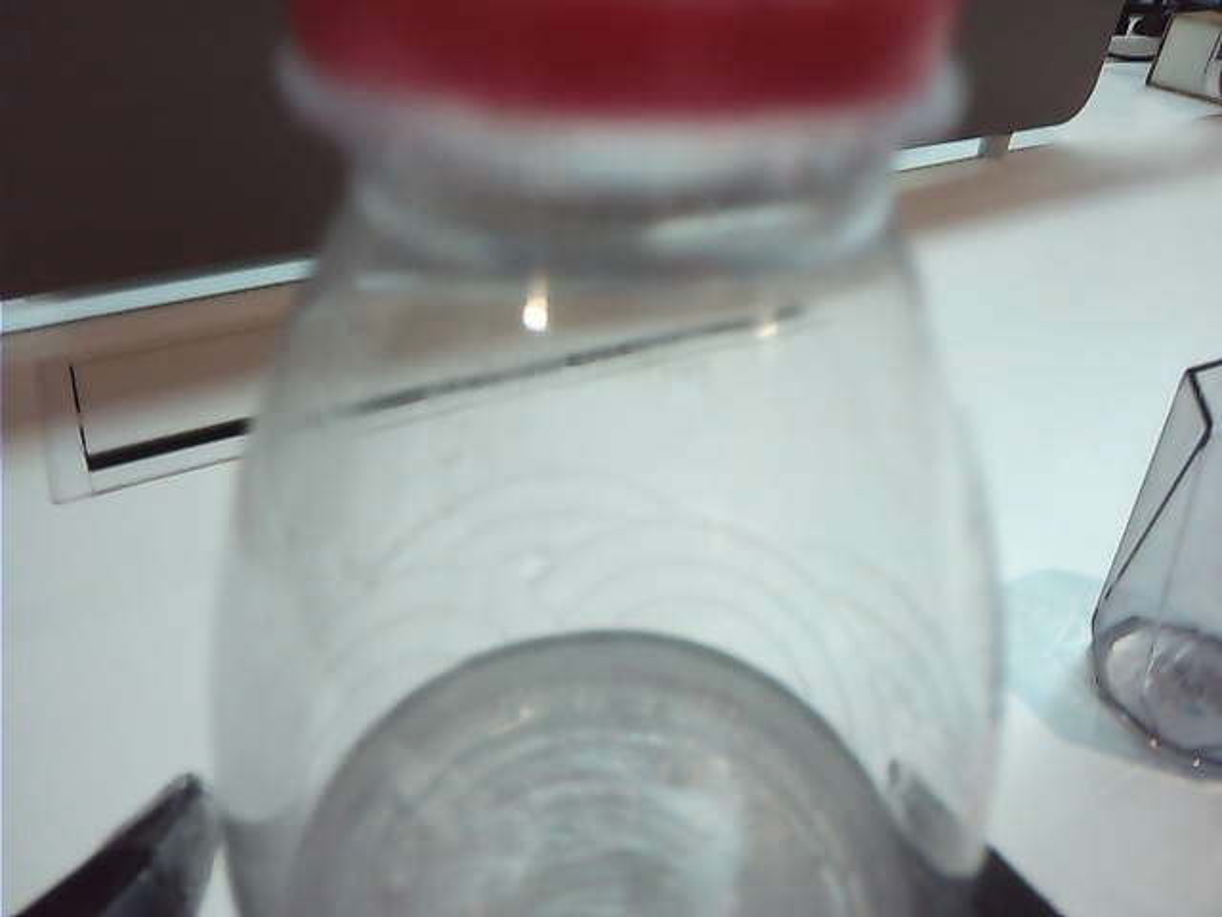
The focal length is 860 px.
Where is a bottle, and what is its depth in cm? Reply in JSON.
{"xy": [604, 621], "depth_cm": 27.7}
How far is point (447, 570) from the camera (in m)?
0.291
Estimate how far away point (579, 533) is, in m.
0.312
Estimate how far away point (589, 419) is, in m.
0.370
